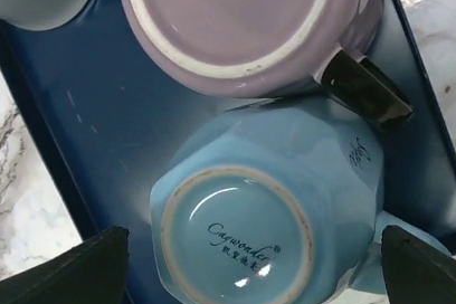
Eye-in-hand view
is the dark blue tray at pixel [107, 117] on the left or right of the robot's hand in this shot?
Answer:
Left
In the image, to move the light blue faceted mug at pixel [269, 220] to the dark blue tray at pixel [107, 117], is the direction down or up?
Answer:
Up
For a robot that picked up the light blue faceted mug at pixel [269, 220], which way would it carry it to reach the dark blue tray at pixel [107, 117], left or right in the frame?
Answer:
Left
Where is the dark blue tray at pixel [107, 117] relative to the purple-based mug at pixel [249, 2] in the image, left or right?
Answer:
Left
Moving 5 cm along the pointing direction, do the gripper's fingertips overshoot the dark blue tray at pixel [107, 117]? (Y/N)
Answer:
N
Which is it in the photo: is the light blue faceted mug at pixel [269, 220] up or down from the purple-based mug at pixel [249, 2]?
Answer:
Down
